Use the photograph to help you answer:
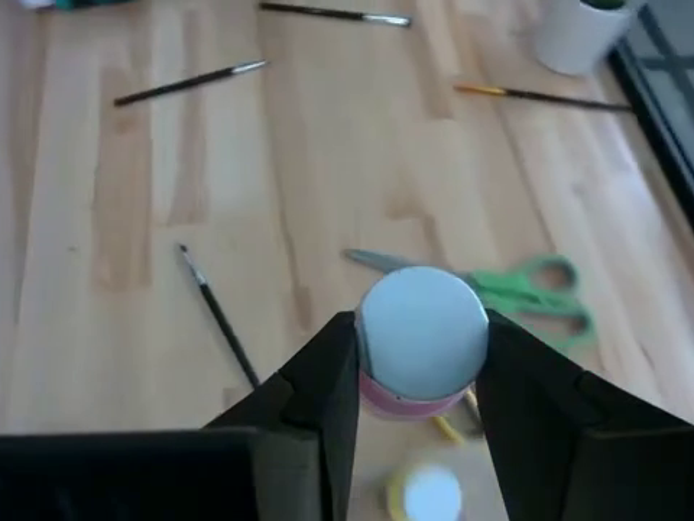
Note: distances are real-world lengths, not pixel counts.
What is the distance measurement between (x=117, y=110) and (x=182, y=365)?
229 millimetres

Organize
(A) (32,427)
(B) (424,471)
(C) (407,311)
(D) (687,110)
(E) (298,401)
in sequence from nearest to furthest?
1. (E) (298,401)
2. (C) (407,311)
3. (B) (424,471)
4. (A) (32,427)
5. (D) (687,110)

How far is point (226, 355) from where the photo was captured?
1.101 feet

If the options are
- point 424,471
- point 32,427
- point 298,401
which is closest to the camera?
point 298,401

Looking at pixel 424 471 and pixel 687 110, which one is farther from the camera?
pixel 687 110

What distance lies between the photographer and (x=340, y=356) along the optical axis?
3.19 inches

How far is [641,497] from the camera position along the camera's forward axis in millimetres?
46

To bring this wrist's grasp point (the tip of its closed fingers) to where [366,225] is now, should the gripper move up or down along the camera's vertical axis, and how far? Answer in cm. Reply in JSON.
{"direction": "up", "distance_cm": 4.6}

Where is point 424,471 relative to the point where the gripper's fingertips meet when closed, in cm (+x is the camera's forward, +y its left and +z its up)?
(10.9, -1.8, -8.1)

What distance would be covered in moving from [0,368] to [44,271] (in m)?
0.070

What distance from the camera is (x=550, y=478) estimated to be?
66mm

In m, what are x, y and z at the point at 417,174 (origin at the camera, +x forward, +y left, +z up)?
(0.402, -0.061, 0.074)

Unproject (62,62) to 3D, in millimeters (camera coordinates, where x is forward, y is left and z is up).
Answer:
(427, 249, 174)

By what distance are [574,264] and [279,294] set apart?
24.0 centimetres

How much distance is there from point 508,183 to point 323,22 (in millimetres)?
244

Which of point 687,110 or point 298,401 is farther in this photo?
point 687,110

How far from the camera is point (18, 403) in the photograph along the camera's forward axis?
1.043 feet

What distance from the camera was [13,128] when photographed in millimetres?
398

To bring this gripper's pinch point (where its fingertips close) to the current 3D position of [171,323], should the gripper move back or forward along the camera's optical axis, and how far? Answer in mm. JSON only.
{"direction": "forward", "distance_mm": 234}

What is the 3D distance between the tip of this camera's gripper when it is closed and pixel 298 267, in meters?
0.262

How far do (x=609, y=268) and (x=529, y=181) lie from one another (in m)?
0.100

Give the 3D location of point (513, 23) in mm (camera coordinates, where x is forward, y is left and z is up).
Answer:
(482, -177, 251)

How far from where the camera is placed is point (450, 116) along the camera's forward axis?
0.429 m

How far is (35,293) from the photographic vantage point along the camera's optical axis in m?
0.346

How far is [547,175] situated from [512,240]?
0.078 m

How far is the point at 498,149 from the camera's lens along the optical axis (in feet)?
1.366

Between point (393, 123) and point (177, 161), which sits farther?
point (393, 123)
